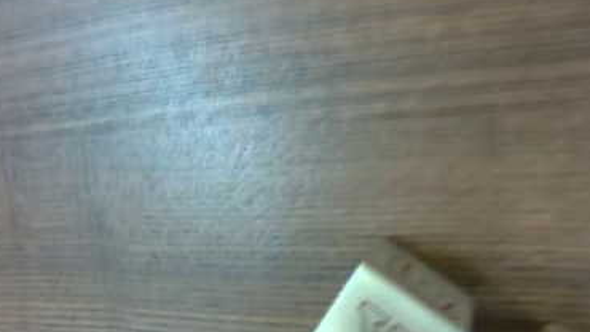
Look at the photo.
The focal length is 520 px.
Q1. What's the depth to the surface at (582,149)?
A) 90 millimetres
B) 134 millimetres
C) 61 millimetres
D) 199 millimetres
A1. B)

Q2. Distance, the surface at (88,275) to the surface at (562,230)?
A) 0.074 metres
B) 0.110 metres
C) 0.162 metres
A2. C)

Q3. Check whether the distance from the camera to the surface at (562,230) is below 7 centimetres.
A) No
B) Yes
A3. A)

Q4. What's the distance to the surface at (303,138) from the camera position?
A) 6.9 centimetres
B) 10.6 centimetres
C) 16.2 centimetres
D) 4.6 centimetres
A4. C)

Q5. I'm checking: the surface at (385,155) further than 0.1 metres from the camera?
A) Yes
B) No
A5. A)

